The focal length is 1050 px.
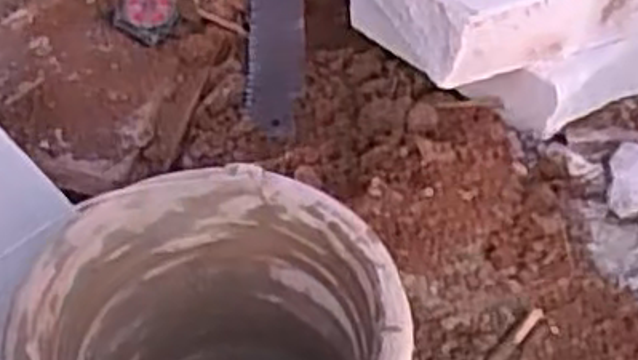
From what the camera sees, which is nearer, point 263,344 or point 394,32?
point 263,344

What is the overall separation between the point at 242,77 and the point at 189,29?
9.3 centimetres

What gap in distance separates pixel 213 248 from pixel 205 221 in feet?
0.080

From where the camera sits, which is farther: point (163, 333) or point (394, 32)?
point (394, 32)

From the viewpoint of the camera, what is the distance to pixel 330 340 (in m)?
0.779

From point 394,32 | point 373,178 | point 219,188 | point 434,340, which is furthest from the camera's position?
point 394,32

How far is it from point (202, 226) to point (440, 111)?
0.362 metres

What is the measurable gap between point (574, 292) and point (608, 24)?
275 mm

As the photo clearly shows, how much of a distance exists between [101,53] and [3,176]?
316 millimetres

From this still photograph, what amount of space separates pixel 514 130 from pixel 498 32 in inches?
4.27

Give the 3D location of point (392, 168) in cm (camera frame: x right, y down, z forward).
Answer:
(6.6, -1.1, 97.8)

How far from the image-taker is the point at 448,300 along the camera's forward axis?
875mm

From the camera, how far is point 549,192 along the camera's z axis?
3.178 feet

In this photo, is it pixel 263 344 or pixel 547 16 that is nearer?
pixel 263 344

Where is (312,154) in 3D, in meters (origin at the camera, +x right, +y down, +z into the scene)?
(-0.007, -0.025, 1.036)

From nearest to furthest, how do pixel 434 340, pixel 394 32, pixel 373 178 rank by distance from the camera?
pixel 434 340, pixel 373 178, pixel 394 32

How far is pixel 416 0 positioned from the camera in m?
1.005

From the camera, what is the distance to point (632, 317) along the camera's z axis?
0.882 metres

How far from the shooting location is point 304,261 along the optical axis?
761 millimetres

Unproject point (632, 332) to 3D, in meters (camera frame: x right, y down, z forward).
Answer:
(0.245, 0.118, 0.870)

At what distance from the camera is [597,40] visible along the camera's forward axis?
1.024 metres

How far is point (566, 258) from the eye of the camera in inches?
36.50

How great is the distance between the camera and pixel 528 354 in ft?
2.791
